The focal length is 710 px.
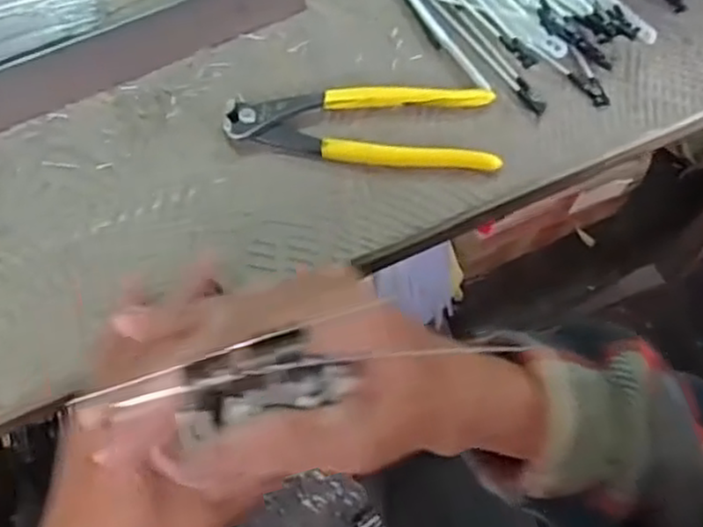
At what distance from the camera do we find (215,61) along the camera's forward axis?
17.91 inches

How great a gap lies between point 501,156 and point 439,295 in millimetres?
595

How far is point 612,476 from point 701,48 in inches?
12.45

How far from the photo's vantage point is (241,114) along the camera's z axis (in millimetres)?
421

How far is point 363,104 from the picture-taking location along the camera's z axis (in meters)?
0.433

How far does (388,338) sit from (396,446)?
1.46 inches

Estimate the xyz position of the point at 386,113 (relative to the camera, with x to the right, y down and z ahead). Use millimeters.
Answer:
(23, -98, 439)

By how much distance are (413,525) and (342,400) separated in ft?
1.191

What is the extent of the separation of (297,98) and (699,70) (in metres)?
0.270

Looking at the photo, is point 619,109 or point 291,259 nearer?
point 291,259

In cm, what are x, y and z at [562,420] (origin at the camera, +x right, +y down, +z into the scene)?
(8.4, 5.9, 29.3)

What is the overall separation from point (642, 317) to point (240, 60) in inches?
39.71

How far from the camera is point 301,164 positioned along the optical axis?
0.424 meters

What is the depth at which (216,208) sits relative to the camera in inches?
16.18

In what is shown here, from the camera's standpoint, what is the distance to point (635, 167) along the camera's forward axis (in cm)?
114.4

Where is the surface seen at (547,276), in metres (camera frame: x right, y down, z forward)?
(0.359, 0.013, 1.314)

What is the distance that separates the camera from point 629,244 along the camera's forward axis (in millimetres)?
1329

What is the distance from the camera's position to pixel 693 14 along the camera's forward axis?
475 mm

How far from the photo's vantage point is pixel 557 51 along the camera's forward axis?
46.0cm
